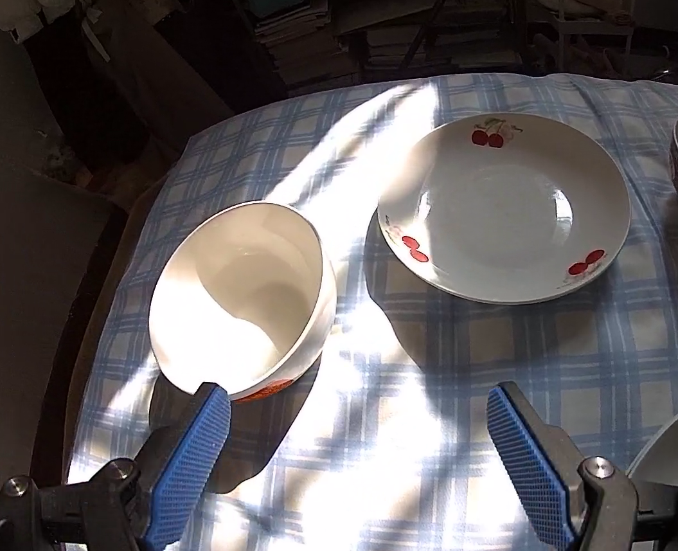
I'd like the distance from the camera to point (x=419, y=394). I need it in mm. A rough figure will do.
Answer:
It's 237 mm away.
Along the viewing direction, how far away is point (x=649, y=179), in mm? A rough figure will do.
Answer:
I'd say 254 mm.
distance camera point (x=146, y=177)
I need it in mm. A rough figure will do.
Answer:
About 970 mm from the camera.
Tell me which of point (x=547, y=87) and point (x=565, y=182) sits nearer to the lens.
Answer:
Point (x=565, y=182).
